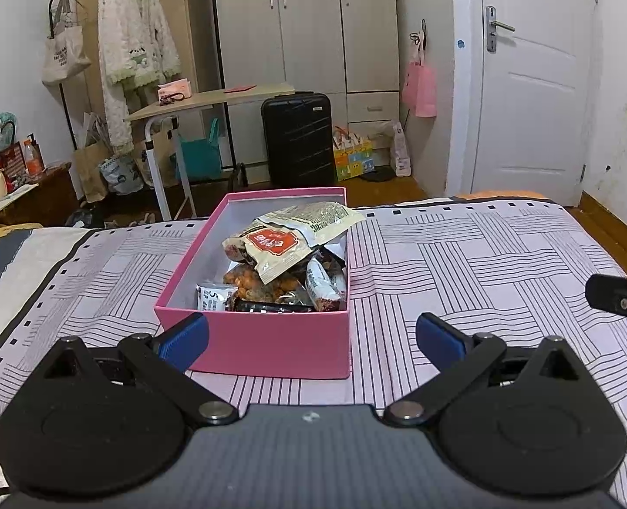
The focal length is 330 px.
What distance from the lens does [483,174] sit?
1433 millimetres

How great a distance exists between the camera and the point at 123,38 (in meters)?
1.028

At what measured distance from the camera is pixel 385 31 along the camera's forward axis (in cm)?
156.0

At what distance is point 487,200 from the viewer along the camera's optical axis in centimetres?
67.1

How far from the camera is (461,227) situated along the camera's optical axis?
1.924ft

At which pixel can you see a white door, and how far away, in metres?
(530, 88), 1.161 metres

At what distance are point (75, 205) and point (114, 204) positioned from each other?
21.79 inches

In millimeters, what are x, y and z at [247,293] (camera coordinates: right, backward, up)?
(-83, -402, -49)

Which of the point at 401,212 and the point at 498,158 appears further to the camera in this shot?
the point at 498,158

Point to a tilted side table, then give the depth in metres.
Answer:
(209, 98), 1.002 metres

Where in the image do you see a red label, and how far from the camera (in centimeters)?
(278, 245), 37.0 centimeters

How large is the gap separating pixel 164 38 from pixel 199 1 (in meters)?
0.363

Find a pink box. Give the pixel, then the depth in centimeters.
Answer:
(270, 345), 32.2 centimeters

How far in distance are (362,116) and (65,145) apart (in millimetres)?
1840

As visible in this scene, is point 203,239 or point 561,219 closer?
point 203,239

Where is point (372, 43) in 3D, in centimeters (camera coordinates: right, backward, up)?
(35.5, -159.5, 123.6)

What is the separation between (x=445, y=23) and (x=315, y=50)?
2.513 ft

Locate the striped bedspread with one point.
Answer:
(479, 258)

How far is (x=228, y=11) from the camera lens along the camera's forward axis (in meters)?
1.335

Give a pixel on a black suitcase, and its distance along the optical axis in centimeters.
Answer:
(298, 138), 164.0 centimeters

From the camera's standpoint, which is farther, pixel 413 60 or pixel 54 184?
pixel 413 60

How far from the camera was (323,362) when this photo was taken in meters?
0.334

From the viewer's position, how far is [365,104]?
181.5cm
